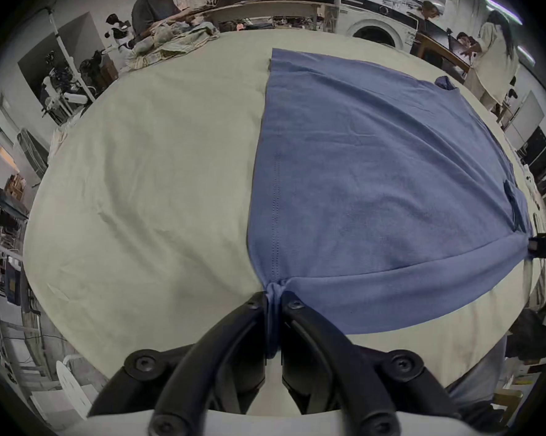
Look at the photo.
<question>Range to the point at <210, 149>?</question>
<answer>Depth: 15.2 cm.</answer>
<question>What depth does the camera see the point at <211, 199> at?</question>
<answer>Roughly 13.7 cm from the viewpoint.</answer>
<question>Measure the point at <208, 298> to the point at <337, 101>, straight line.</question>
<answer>About 24.3 cm, straight-line.</answer>
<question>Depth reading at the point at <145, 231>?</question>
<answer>Approximately 12.7 cm.</answer>
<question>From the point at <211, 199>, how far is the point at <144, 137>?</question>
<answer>Straight line: 14.7 cm.</answer>
